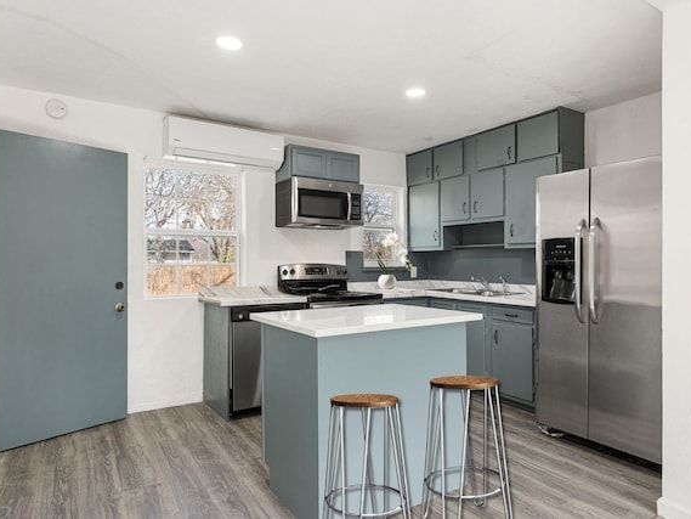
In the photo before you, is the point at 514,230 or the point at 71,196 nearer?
the point at 71,196

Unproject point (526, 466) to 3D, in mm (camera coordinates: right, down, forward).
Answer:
(1053, 1202, 2788)

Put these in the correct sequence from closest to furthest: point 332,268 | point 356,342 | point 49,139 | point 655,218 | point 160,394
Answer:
point 356,342, point 655,218, point 49,139, point 160,394, point 332,268

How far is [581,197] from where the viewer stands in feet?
9.92

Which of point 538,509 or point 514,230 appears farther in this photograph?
point 514,230

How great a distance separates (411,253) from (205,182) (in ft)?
8.01

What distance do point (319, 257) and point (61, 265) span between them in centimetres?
231

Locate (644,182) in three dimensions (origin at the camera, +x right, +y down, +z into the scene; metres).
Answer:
(1.67, -0.43, 2.69)

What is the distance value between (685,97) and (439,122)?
2273 mm

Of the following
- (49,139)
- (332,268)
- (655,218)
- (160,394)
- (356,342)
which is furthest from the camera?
(332,268)

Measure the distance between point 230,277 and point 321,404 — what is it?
8.34 feet

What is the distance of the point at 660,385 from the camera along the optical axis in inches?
104

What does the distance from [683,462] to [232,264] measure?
3.49 meters

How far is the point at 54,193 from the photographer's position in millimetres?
3240

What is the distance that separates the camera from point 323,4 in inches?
91.1

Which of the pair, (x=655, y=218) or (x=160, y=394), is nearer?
(x=655, y=218)

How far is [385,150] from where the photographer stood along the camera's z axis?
5.26 m

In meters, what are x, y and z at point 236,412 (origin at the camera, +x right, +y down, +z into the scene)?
(-0.84, 1.18, 3.65)

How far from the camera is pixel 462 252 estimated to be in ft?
17.0

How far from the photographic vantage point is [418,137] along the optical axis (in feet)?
15.6

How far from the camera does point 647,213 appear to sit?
2.67 m

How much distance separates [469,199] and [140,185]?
9.84 ft

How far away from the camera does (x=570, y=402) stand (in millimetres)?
3113
